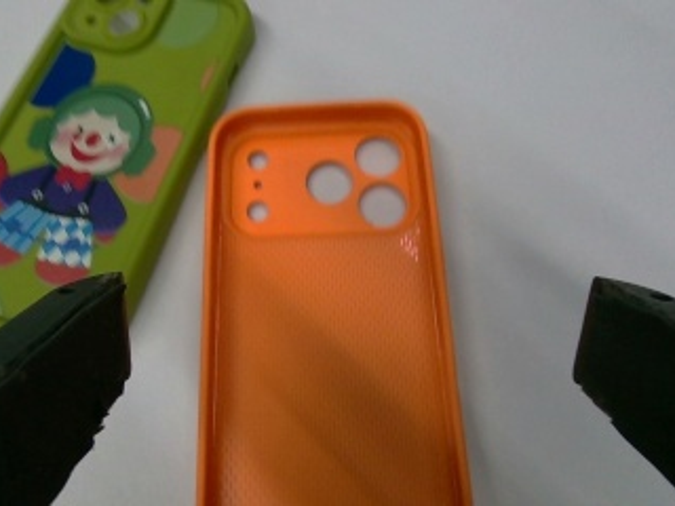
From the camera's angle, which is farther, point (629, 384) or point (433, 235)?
point (433, 235)

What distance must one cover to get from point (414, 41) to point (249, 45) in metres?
0.066

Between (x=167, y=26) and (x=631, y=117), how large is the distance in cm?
17.7

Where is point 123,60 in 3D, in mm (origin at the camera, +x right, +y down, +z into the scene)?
(-81, -73, 168)

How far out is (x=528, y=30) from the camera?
187 mm

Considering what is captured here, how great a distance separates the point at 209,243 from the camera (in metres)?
0.149

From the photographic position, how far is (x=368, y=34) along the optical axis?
18.6cm

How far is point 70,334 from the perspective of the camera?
65 millimetres

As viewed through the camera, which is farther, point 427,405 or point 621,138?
point 621,138

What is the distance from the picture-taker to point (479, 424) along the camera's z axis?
13.8 cm

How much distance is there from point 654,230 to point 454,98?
0.267 feet

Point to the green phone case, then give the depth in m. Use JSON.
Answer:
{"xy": [70, 159], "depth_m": 0.154}

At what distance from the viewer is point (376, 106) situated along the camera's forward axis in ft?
0.541

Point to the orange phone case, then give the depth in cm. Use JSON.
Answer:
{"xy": [332, 315], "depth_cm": 14.6}

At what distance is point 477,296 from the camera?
0.151 meters

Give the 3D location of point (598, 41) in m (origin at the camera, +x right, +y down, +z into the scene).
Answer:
(0.101, -0.083, 0.186)

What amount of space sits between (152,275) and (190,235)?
1.9cm

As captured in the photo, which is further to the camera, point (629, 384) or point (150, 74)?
point (150, 74)

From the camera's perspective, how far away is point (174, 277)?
152 mm
